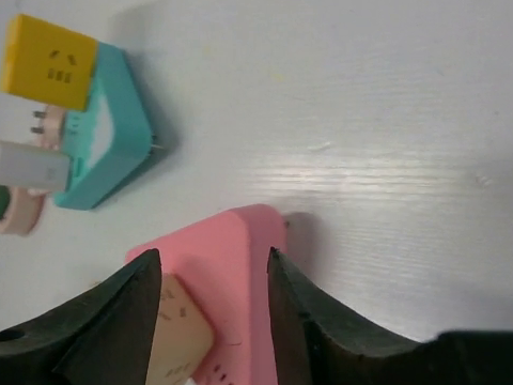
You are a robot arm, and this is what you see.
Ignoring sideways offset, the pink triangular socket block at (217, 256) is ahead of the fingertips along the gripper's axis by 48 millimeters.
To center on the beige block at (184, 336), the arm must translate left.
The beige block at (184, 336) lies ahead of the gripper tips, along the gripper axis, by 9 millimeters.
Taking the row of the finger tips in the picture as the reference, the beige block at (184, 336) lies below it.
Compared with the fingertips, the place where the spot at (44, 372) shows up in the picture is lower.
